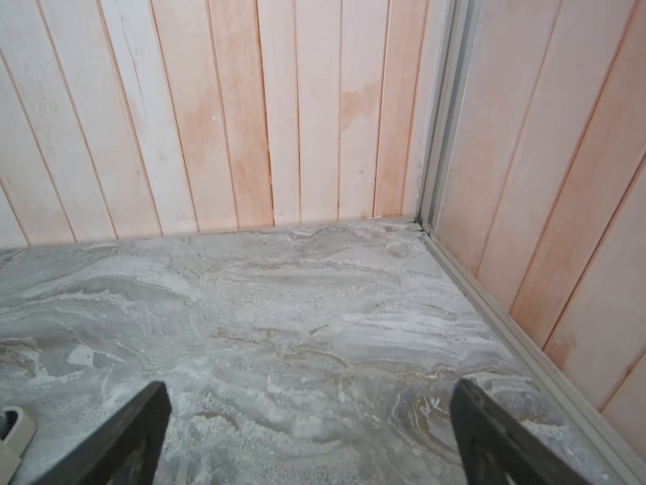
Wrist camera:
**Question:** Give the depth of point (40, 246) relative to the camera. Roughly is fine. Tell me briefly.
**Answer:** From the viewpoint of this photo, point (40, 246) is 455mm away.

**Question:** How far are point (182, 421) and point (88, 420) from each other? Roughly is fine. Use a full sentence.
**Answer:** In the real scene, point (182, 421) and point (88, 420) are separated by 79mm, point to point.

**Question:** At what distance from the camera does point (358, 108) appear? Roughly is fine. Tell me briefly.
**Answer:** The distance from the camera to point (358, 108) is 452mm.

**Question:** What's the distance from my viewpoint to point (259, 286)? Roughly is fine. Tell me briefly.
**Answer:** Looking through the camera, point (259, 286) is about 374mm away.

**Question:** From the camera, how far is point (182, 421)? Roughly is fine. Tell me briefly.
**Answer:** The camera is separated from point (182, 421) by 238mm.

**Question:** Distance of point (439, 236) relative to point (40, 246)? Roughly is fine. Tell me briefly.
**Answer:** distance from point (40, 246) to point (439, 236) is roughly 662mm

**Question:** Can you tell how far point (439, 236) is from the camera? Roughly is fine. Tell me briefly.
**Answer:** The picture puts point (439, 236) at a depth of 514mm.

